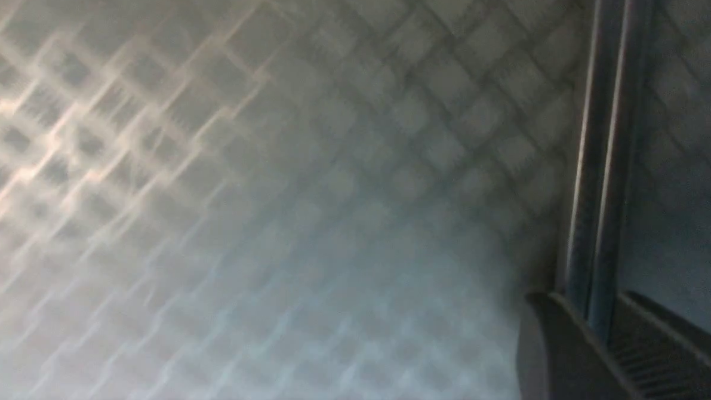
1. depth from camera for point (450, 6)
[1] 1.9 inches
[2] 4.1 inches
2
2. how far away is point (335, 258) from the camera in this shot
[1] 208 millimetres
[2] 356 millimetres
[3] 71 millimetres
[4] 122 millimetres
4
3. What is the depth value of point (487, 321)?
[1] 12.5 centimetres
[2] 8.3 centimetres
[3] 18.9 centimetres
1
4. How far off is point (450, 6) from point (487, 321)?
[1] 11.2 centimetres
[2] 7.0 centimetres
2
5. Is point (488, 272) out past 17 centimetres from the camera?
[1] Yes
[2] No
2
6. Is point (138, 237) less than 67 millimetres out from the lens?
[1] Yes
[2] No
2
